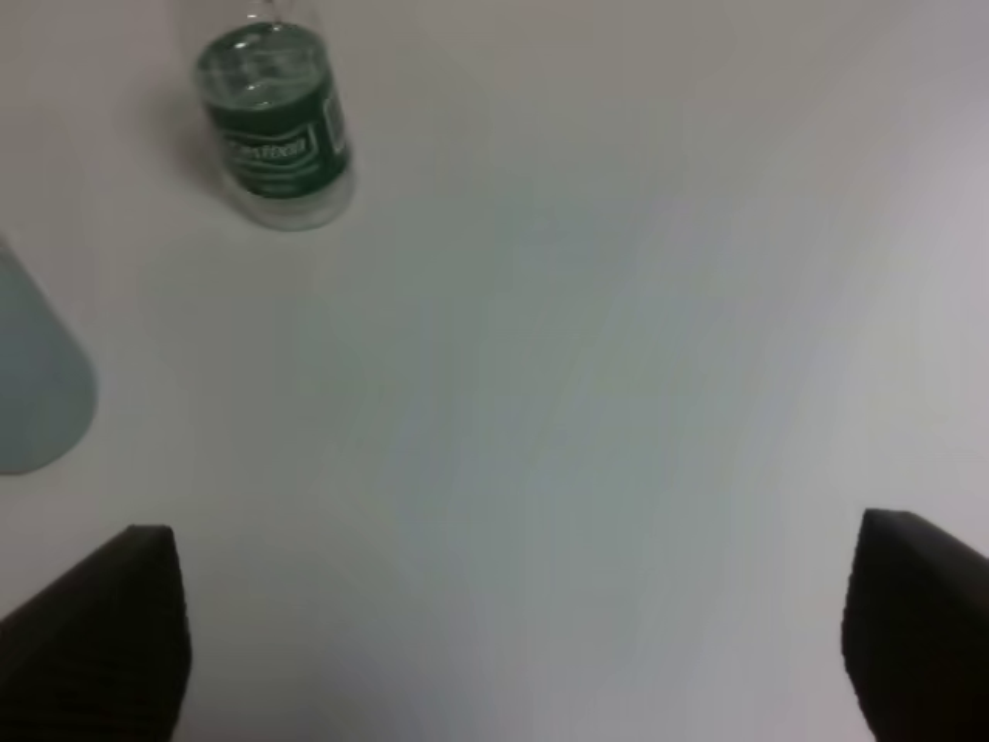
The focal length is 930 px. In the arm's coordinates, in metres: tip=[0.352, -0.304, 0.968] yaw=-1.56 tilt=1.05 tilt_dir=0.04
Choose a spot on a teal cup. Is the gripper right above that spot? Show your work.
Teal cup: pixel (40, 387)
Spot straight below the gripper: below the image
Offset right in the image ≈ -0.177 m
Offset up in the image ≈ 0.161 m
Image right, in the arm's axes = (cos(yaw), sin(yaw)) = (cos(-1.56), sin(-1.56)) = (0.011, -1.000)
Image up, in the arm's axes = (-sin(yaw), cos(yaw)) = (1.000, 0.011)
Move = offset right × image right + offset up × image up = -0.177 × (0.011, -1.000) + 0.161 × (1.000, 0.011) = (0.159, 0.179) m
New position = tip + move = (0.352, -0.304) + (0.159, 0.179) = (0.511, -0.125) m
Length of the move = √(0.159² + 0.179²) = 0.239 m
Lined up (within 0.02 m)? 0.239 ≥ 0.02, so no
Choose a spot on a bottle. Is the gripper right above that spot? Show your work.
Bottle: pixel (277, 127)
Spot straight below the gripper: below the image
Offset right in the image ≈ -0.095 m
Offset up in the image ≈ 0.262 m
Image right, in the arm's axes = (cos(yaw), sin(yaw)) = (cos(-1.56), sin(-1.56)) = (0.011, -1.000)
Image up, in the arm's axes = (-sin(yaw), cos(yaw)) = (1.000, 0.011)
Move = offset right × image right + offset up × image up = -0.095 × (0.011, -1.000) + 0.262 × (1.000, 0.011) = (0.261, 0.098) m
New position = tip + move = (0.352, -0.304) + (0.261, 0.098) = (0.613, -0.206) m
Length of the move = √(0.261² + 0.098²) = 0.279 m
Lined up (within 0.02 m)? 0.279 ≥ 0.02, so no
